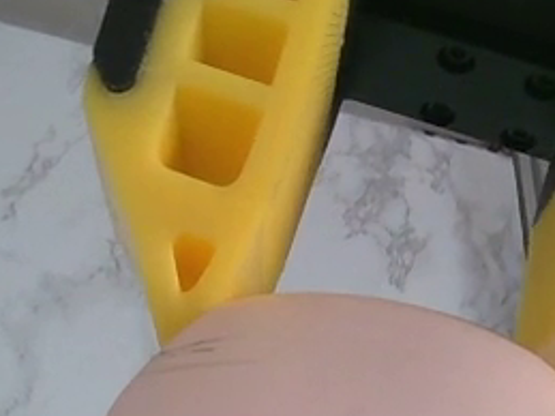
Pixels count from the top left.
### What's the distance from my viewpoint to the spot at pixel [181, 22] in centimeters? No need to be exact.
10

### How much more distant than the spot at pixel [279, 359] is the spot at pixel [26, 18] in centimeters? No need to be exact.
69

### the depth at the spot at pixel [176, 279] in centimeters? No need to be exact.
9

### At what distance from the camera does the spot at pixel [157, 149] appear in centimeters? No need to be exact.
10

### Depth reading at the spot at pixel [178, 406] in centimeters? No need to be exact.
7

